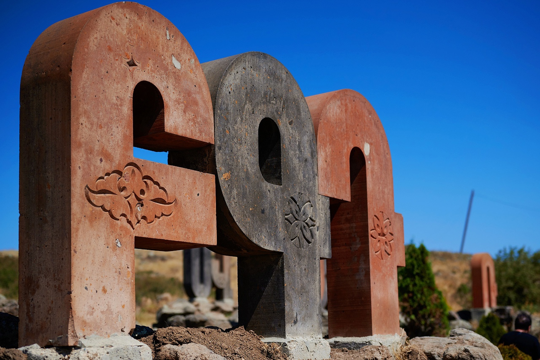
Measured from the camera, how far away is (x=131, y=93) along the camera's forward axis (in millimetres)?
4148

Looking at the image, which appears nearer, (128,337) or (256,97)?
(128,337)

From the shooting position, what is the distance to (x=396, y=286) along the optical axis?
7363 mm

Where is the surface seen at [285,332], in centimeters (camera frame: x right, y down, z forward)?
(15, 140, 518)

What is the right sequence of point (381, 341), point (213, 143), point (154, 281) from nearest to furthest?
point (213, 143)
point (381, 341)
point (154, 281)

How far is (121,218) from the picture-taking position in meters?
3.90

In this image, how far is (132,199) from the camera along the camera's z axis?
399 cm

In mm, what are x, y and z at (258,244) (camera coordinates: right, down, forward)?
(-100, 579, 5094)

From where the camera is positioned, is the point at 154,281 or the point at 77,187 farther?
the point at 154,281

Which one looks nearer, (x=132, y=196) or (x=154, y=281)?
(x=132, y=196)

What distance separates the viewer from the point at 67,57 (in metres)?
3.75

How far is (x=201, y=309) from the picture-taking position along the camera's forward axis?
16.9 meters

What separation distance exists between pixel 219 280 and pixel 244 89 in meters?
14.0

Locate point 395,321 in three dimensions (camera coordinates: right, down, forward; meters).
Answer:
(1.61, 1.81, 7.20)

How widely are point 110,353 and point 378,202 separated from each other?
177 inches

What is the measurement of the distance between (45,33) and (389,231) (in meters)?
4.95

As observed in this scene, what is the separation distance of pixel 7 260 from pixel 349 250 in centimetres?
1945

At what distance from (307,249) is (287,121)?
1321mm

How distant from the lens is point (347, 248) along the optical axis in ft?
22.8

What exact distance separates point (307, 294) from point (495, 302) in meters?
16.9

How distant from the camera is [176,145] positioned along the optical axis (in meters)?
4.78

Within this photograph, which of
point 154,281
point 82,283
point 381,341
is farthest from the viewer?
point 154,281

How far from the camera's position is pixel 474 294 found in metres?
19.5
